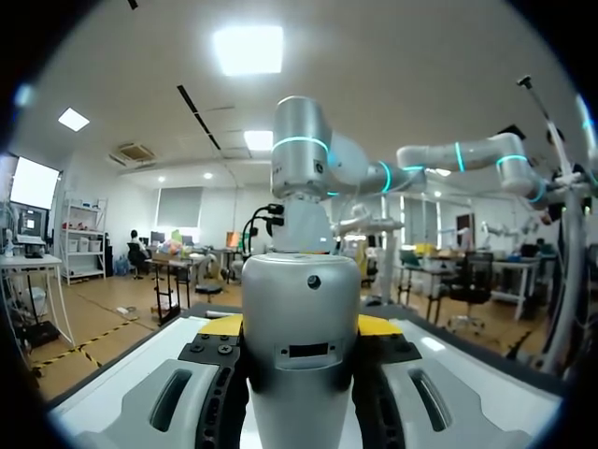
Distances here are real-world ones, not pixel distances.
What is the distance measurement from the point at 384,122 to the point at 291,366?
296.6 centimetres

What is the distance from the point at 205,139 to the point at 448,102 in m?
3.636

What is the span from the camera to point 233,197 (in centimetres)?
442.0

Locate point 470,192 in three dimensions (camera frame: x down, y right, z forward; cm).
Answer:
(-105.6, 452.6, 388.1)

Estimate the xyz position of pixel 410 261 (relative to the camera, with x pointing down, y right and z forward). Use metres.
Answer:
(0.368, 1.300, 2.141)

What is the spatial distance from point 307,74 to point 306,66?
114 millimetres

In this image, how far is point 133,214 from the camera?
3.593 m

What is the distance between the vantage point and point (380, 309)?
0.577 metres

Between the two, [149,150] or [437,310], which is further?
[149,150]

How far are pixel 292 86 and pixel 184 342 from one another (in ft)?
7.687

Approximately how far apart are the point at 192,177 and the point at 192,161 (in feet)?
2.246

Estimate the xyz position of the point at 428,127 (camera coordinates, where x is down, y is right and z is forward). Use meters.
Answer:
(-1.514, 1.826, 2.185)

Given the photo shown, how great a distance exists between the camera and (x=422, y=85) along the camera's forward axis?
1.423 meters

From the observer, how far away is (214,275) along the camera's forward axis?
3.206 m

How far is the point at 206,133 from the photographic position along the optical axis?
2.578 m

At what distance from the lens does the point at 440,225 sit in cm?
410.9

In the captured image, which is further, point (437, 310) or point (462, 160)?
point (437, 310)

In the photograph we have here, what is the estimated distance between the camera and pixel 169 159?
3.268 m

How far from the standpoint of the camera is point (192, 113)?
6.616 feet

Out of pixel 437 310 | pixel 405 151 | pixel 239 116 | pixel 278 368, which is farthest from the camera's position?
pixel 239 116

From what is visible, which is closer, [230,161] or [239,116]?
[239,116]

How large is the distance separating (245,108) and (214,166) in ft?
6.374

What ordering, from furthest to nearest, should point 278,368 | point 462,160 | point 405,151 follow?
point 405,151
point 462,160
point 278,368
